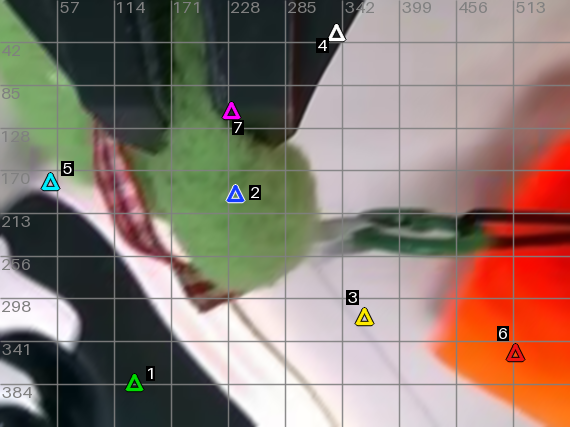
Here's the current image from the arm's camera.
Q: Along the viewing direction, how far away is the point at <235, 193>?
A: ~0.082 m
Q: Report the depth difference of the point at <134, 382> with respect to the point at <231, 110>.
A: ~0.280 m
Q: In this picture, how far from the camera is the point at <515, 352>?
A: ~0.273 m
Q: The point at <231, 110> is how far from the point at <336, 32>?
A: ~0.015 m
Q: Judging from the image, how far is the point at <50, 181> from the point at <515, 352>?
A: ~0.229 m
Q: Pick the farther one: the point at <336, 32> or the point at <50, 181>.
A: the point at <50, 181>
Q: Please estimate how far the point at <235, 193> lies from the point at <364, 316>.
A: ~0.273 m
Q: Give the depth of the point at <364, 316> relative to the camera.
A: ~0.348 m
